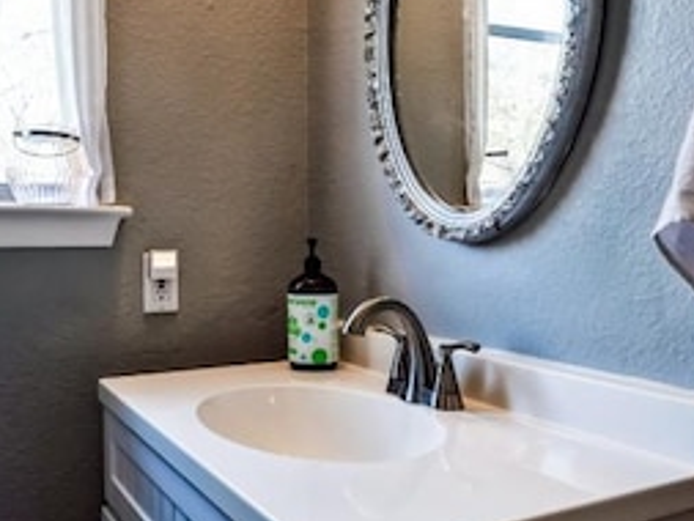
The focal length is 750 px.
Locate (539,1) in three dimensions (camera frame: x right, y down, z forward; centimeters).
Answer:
(25, -34, 102)

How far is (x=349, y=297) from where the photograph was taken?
4.67 feet

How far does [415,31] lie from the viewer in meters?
1.23

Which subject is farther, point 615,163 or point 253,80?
point 253,80

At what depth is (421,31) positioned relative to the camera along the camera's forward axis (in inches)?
48.2

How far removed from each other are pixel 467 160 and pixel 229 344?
23.3 inches

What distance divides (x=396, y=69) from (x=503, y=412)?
586 mm

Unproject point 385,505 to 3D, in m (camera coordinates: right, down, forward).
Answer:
(0.03, 0.23, 0.71)

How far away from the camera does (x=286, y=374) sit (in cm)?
134

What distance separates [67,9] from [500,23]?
0.70m

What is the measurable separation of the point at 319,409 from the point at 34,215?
56 centimetres

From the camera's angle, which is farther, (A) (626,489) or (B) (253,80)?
(B) (253,80)

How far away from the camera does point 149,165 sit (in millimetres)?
1338

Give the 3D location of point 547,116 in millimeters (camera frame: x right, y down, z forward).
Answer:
(250, -185, 987)

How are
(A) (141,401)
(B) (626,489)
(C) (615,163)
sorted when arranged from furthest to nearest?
(A) (141,401) > (C) (615,163) > (B) (626,489)

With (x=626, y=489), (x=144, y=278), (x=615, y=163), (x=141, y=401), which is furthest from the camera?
(x=144, y=278)

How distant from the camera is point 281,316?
1.50 m

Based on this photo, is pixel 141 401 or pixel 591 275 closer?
pixel 591 275

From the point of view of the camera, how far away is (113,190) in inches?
50.3

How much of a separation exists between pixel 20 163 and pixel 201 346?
47 cm

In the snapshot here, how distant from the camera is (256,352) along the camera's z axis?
1.47 meters

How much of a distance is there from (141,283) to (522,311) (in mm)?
676

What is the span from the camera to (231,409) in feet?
3.87
